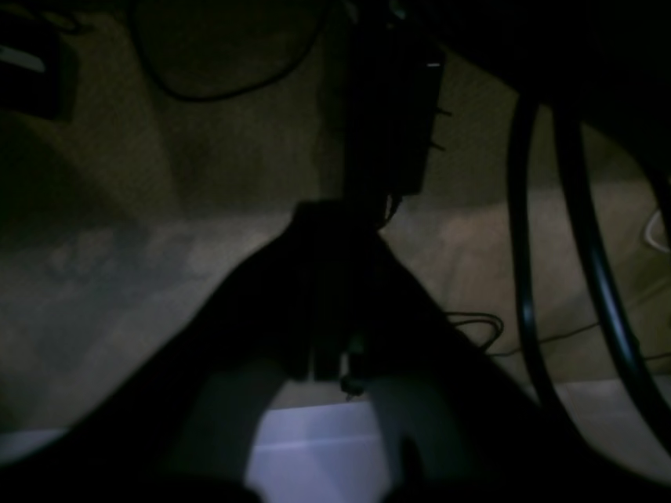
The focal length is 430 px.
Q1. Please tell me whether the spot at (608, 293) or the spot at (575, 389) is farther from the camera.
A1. the spot at (575, 389)

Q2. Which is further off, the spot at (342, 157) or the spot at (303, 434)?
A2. the spot at (303, 434)

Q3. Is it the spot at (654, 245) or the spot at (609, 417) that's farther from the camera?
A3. the spot at (609, 417)

